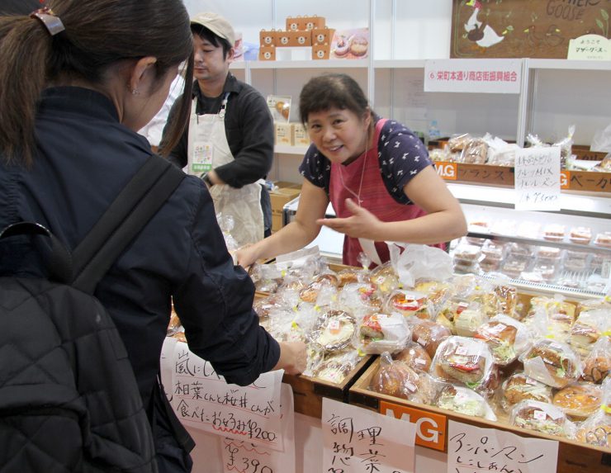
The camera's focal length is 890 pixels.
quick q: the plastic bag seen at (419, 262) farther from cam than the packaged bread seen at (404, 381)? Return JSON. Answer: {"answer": true}
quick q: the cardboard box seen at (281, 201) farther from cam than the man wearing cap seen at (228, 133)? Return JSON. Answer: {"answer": true}
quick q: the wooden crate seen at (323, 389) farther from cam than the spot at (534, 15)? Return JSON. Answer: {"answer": false}
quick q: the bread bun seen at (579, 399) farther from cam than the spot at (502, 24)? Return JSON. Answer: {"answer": false}
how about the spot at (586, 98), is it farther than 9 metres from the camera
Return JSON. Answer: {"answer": false}
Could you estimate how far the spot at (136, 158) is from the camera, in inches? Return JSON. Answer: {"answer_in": 60.4}
